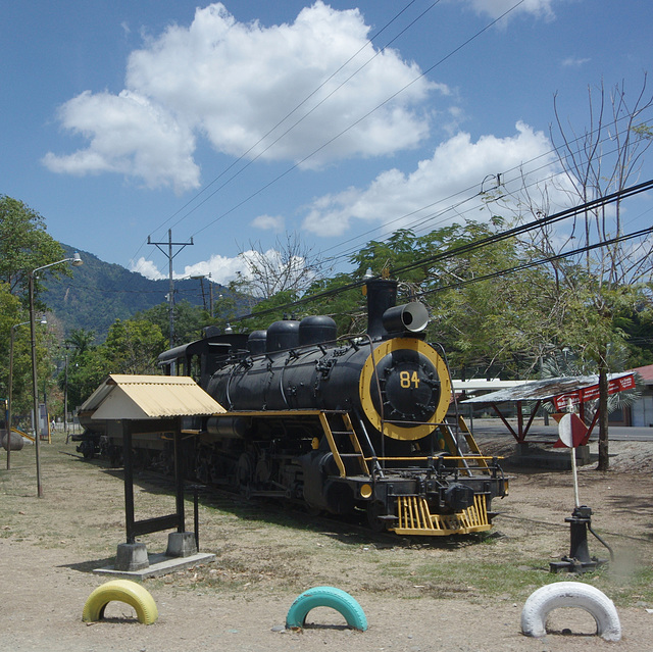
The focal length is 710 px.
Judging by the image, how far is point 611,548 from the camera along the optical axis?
9430 mm

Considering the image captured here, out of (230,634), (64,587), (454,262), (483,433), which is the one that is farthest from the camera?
(483,433)

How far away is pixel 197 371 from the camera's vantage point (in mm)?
19109

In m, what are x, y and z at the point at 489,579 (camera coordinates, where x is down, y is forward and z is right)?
(2.82, 7.93, 1.82)

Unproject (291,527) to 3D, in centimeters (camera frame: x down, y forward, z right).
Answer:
(327, 1157, -57)

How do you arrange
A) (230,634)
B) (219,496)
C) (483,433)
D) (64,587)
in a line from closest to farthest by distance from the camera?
(230,634)
(64,587)
(219,496)
(483,433)

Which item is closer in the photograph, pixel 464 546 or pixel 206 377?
pixel 464 546

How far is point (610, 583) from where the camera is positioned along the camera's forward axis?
768cm

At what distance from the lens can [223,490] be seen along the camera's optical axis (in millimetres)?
16453

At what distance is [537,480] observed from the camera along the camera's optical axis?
1852 cm

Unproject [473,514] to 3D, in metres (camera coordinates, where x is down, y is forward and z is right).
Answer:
(2.72, 10.25, 2.13)

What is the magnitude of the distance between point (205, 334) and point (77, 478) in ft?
20.4

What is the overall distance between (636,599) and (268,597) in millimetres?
3660

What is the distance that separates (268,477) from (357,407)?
3.35 meters

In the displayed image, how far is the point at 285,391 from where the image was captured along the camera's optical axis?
12953 millimetres

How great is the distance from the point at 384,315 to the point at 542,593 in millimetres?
6210

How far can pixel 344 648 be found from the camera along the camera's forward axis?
18.3 feet

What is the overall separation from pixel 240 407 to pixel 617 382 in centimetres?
1177

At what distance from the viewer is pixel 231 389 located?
15.6 m

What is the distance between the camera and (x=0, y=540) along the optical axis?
428 inches

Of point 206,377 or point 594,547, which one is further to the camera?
point 206,377

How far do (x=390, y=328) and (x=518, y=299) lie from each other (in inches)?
369
